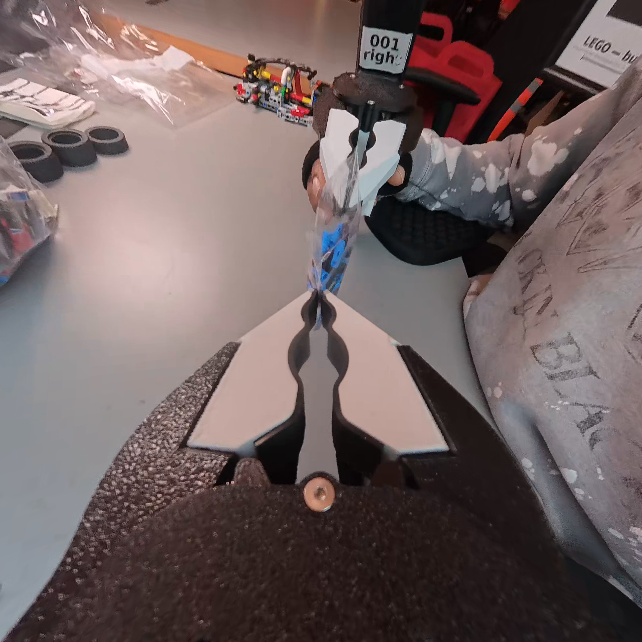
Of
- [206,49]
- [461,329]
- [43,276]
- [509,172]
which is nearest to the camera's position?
[43,276]

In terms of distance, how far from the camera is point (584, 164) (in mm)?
254

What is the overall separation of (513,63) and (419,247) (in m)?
0.98

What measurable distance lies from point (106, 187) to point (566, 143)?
1.705 feet

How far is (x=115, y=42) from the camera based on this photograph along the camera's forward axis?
44.1 cm

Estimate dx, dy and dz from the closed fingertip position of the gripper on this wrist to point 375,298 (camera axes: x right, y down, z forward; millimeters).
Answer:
(61, -11, 148)

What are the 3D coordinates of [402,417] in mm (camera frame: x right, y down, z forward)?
(21, 25, 71)

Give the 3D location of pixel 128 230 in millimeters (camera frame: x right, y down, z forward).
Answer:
(-200, -94, 280)

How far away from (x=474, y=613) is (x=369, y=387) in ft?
0.15

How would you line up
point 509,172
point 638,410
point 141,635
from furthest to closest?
point 509,172 → point 638,410 → point 141,635

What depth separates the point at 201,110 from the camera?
43.9 cm

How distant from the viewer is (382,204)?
374 mm

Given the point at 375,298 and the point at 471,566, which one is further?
the point at 375,298

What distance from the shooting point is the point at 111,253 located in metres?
0.26

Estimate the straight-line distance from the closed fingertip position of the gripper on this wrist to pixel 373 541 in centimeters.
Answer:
11.9

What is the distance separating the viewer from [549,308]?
0.710 ft

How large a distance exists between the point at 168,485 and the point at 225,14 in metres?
1.02

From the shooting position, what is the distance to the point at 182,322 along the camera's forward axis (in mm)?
236

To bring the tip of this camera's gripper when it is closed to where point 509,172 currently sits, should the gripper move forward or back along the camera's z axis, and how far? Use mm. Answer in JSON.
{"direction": "forward", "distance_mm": 211}

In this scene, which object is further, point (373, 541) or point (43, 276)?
point (43, 276)

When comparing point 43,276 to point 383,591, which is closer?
point 383,591

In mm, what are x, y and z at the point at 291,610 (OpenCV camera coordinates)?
(-4, 42, 39)

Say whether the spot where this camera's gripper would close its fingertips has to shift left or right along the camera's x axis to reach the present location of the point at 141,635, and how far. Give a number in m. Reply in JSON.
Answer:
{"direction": "left", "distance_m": 0.024}

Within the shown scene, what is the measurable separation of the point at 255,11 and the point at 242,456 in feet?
3.69

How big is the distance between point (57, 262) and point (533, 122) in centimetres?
359.5

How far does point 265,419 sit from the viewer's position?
0.07 meters

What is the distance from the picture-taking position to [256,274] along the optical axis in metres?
0.28
